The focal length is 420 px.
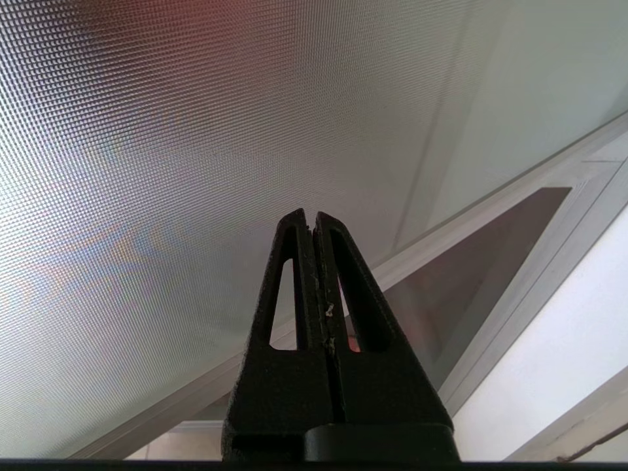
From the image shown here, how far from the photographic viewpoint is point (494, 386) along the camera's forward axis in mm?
844

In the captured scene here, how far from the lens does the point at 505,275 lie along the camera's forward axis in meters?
0.626

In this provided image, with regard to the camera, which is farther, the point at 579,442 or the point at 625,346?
the point at 579,442

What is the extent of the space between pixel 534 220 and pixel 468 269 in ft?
0.347

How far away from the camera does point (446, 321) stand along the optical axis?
704mm

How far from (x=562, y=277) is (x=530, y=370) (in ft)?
0.612

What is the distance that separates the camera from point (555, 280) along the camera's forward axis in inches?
25.26

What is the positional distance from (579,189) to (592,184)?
1.3 cm

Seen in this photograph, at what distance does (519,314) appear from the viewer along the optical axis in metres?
0.702

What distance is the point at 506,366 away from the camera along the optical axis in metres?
0.796

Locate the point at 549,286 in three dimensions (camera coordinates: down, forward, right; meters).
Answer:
(0.074, 0.652, 0.344)

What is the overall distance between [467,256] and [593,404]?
263mm

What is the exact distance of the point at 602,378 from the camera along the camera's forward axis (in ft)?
1.878

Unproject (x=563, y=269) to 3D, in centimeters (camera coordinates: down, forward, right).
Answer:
(4.8, 62.4, 34.7)

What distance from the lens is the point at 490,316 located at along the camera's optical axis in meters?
0.700

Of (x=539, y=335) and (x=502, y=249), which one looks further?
(x=539, y=335)

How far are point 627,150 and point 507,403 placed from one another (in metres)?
0.505

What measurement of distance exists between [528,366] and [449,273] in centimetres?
26.4

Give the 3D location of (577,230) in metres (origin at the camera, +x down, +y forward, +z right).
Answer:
(-0.006, 0.563, 0.331)

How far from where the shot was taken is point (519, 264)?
0.607m
